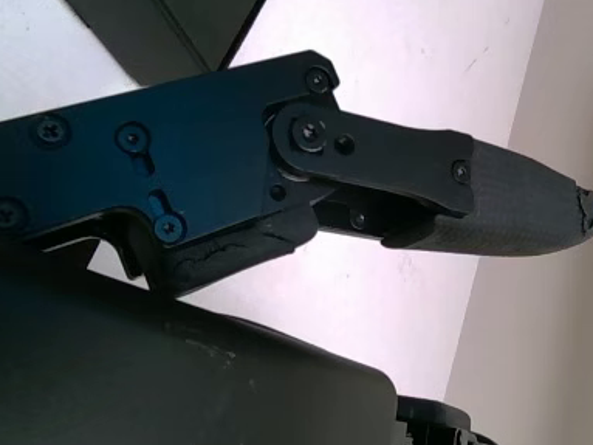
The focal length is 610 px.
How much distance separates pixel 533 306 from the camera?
2.416ft

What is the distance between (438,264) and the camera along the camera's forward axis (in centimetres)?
63.0

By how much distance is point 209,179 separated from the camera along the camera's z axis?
3.37 inches

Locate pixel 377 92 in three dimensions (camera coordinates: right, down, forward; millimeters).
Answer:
(58, -93, 434)

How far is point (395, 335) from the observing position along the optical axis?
54.7cm

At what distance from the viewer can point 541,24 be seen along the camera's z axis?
0.866 meters

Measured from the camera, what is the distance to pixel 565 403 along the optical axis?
2.219ft

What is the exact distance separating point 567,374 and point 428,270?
0.244 meters

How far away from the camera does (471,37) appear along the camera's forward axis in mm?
607

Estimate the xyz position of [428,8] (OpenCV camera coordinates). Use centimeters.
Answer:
(10.9, -17.6, 49.4)

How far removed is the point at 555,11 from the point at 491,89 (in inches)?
10.51

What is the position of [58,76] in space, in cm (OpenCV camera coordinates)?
(-8.0, -4.9, 21.1)

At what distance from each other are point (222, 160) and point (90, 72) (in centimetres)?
15.5

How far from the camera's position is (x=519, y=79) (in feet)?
2.731

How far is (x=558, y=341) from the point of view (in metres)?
0.707

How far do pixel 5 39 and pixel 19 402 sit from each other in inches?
6.62
